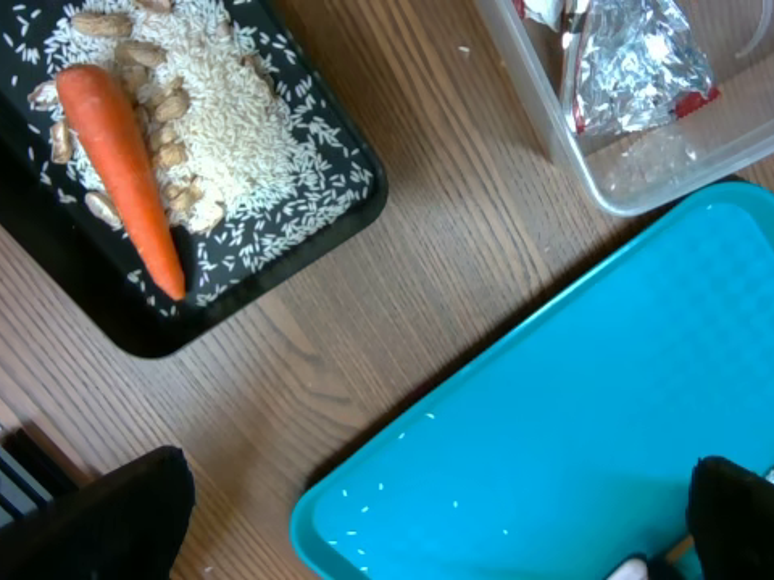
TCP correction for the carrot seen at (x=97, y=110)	Left: 0.17 meters, then up: 0.04 meters.
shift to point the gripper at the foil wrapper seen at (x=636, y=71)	Right: 0.11 meters, then up: 0.05 meters.
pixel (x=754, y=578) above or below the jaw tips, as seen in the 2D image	Below.
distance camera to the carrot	0.26 meters.
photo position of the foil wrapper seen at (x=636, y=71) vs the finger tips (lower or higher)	Higher.
